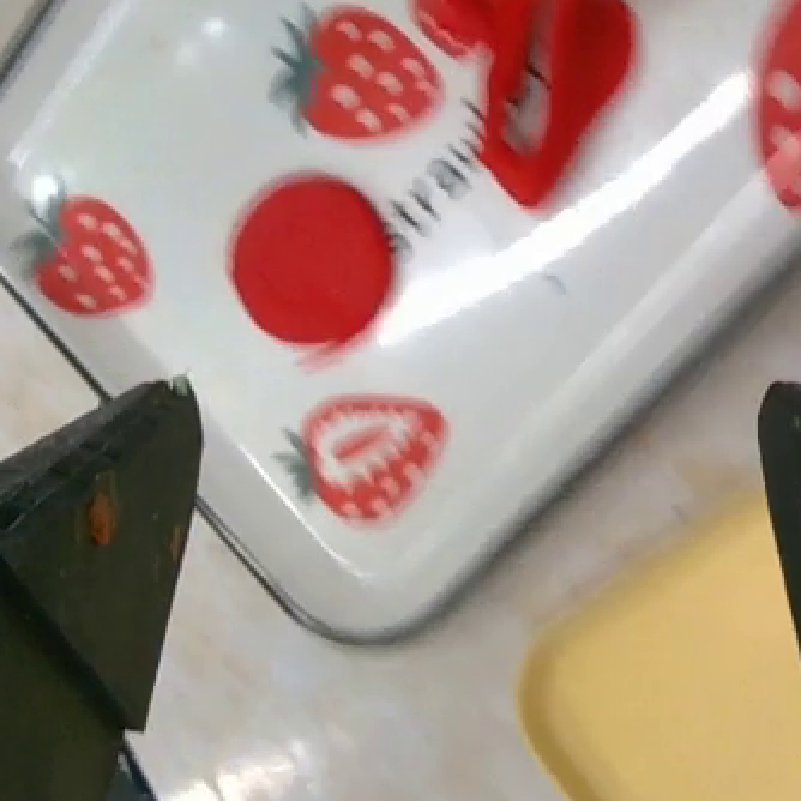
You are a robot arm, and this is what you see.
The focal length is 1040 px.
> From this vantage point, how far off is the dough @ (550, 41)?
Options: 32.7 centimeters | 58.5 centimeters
32.7 centimeters
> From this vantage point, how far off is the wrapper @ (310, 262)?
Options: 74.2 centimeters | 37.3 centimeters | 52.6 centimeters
37.3 centimeters
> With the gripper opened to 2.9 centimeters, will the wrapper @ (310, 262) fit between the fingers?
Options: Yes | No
No
